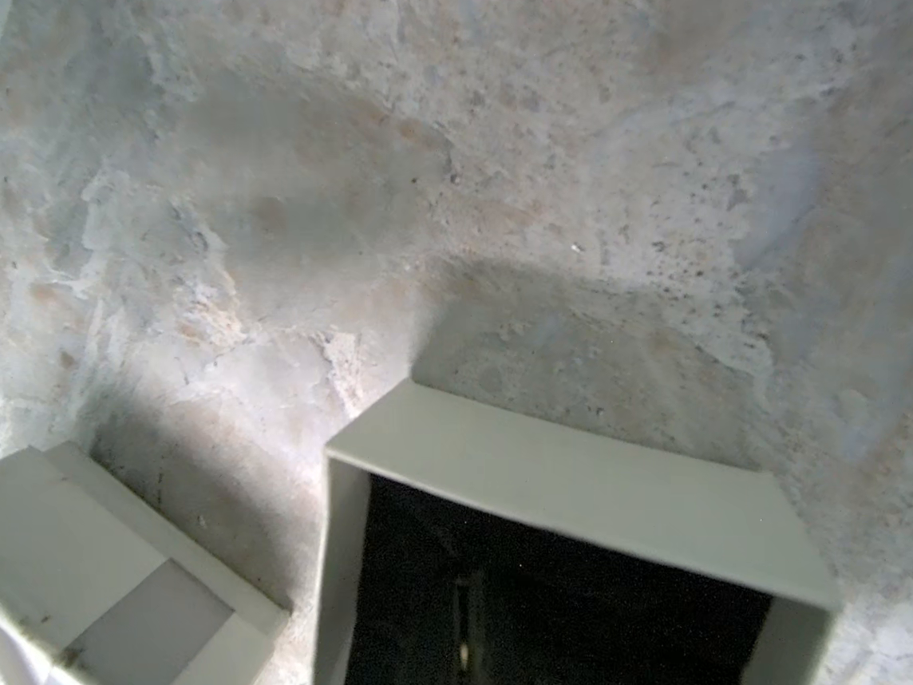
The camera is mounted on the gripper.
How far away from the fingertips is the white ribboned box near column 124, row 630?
0.069 metres
